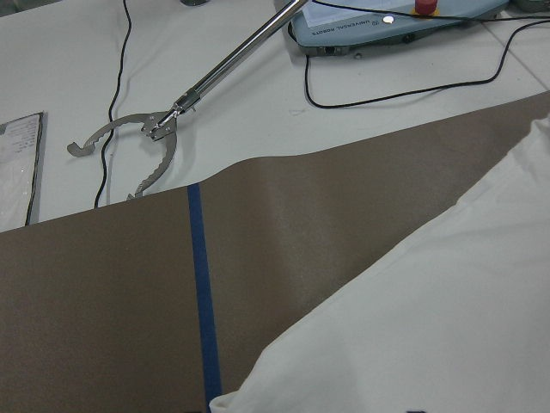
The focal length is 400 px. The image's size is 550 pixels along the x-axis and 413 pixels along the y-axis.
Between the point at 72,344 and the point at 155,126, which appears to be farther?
the point at 155,126

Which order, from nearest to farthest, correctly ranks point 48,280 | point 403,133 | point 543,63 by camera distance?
point 48,280 → point 403,133 → point 543,63

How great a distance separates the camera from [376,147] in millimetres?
321

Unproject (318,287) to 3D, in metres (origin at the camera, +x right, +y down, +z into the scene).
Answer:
(0.028, 0.051, 0.259)

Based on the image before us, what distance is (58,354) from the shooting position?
0.855ft

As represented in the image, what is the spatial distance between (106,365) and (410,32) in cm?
53.1

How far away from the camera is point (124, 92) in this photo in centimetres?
59.9

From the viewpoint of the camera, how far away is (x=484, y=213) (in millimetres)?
271

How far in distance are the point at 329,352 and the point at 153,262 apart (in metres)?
0.14

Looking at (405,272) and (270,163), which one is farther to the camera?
(270,163)

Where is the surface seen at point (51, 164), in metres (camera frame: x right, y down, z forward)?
(-0.297, -0.058, 0.529)

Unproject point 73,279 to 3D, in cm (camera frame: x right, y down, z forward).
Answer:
(-14.8, 5.2, 29.3)

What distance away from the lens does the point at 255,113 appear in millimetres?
526

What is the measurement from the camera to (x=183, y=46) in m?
0.65

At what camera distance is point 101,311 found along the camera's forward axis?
0.900 feet

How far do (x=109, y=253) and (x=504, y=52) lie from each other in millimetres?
533

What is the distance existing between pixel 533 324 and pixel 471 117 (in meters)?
0.17

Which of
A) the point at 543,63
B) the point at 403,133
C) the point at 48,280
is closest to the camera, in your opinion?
the point at 48,280

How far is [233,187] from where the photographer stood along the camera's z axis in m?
0.32

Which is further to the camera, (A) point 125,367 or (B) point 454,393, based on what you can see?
(A) point 125,367

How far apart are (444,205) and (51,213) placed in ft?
1.43

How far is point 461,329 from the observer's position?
0.23 metres

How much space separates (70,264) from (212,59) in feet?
1.37
